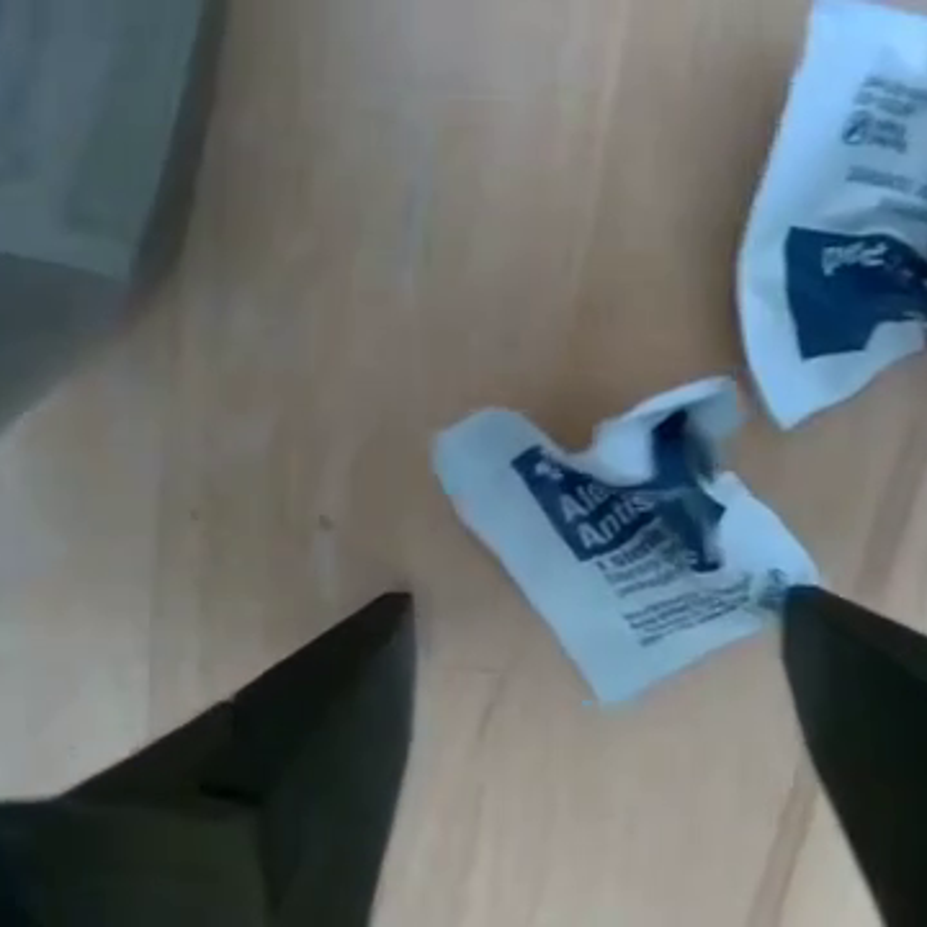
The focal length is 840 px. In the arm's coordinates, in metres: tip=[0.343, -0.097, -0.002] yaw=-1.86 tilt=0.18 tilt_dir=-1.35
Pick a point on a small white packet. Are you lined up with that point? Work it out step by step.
Small white packet: at (650, 554)
Spot straight below the gripper: (593, 617)
Gap right in the picture ≈ 0.007 m
Gap up in the picture ≈ 0.009 m
Picture right, in the arm's axes = (cos(yaw), sin(yaw)) = (cos(-1.86), sin(-1.86)) = (-0.285, -0.958)
Picture up, in the arm's axes = (-sin(yaw), cos(yaw)) = (0.958, -0.285)
Move = gap right × picture right + gap up × picture up = 0.007 × (-0.285, -0.958) + 0.009 × (0.958, -0.285) = (0.007, -0.009) m
Target = tip + move = (0.343, -0.097) + (0.007, -0.009) = (0.350, -0.106) m
Length of the move = √(0.007² + (-0.009)²) = 0.011 m
Lined up (within 0.02 m)? 0.011 < 0.02, so yes
